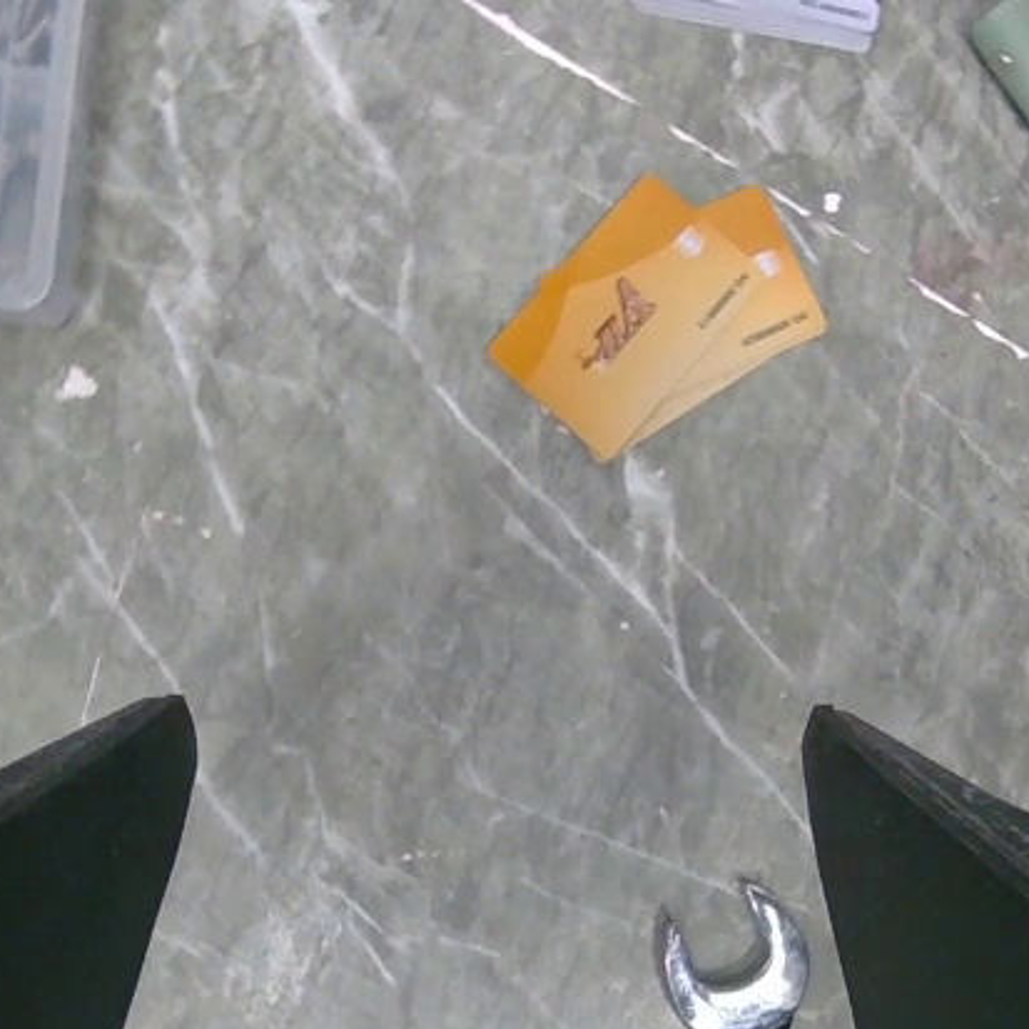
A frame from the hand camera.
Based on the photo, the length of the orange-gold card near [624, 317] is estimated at 0.084 metres.
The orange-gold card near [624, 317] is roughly 0.054 metres across.
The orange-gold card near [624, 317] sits 0.358 metres from the camera.
